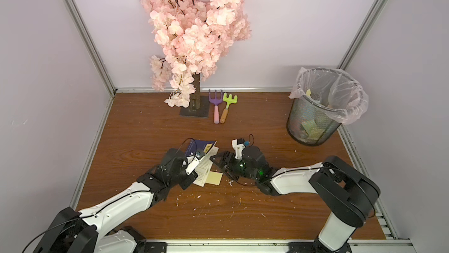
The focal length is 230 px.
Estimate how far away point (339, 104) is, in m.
0.942
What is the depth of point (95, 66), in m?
1.110
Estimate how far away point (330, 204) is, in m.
0.495
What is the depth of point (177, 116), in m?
1.137
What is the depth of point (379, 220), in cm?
82.5
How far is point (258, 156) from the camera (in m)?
0.707
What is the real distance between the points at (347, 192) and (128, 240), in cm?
56.4
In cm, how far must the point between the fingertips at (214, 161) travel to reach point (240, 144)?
12.4
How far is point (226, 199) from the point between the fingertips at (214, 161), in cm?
15.0
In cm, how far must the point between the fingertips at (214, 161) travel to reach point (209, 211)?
18.2
